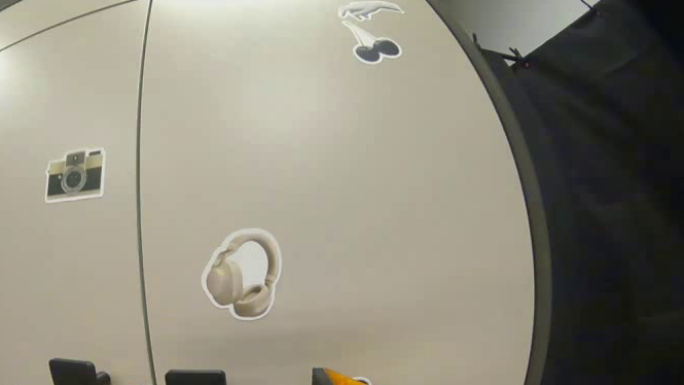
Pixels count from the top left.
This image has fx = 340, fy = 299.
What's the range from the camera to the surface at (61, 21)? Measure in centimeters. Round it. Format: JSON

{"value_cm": 22}

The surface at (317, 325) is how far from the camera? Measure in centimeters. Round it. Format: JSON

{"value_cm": 17}

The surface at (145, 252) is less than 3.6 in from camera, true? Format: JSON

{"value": false}

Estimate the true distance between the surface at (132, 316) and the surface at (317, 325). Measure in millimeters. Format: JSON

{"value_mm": 112}

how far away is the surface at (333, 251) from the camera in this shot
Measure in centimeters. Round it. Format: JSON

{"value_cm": 18}

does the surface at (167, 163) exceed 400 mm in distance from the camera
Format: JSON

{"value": false}

